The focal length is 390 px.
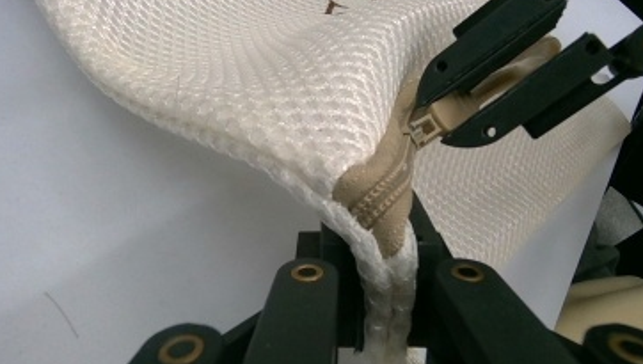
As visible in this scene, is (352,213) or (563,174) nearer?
(352,213)

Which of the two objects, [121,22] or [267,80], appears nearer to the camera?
[267,80]

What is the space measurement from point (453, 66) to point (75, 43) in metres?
0.091

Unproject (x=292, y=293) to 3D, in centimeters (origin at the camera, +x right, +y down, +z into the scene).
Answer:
(-0.5, 1.9, 6.3)

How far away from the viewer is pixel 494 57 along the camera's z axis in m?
0.087

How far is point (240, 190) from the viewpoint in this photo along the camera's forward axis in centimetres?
12.8

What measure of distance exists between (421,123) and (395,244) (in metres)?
0.030

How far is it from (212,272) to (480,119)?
0.083m

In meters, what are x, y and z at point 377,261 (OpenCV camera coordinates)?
(0.011, 0.015, 0.073)

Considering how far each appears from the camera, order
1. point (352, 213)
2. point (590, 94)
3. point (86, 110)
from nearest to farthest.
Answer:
point (352, 213) < point (590, 94) < point (86, 110)

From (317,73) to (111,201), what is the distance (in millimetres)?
71

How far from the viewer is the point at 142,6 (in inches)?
4.62

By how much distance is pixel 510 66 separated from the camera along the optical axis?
0.100 metres

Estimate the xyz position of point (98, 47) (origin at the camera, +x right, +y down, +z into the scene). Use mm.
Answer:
(-56, -34, 97)

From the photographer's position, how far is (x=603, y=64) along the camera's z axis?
8.5 centimetres

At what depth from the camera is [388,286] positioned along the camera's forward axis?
7.4cm

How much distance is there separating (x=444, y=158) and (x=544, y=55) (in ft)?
0.233

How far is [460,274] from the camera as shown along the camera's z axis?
6.7 centimetres

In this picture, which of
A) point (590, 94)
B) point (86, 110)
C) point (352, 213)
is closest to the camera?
point (352, 213)

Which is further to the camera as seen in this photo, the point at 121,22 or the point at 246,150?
the point at 121,22

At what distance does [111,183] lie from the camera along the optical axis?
0.369 ft

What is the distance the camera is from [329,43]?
0.090m

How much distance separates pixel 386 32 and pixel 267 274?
0.076 m
